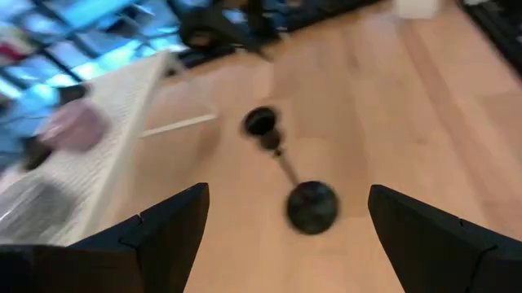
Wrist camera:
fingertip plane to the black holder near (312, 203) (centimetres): 18.0
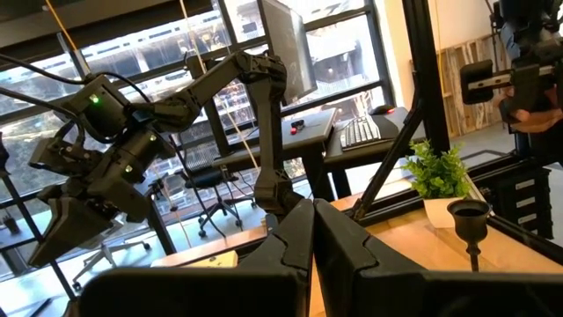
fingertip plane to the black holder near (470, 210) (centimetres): 11.7
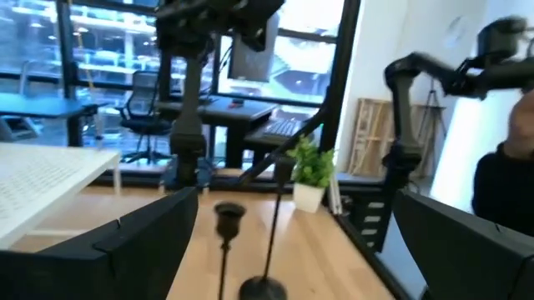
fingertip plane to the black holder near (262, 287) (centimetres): 19.4
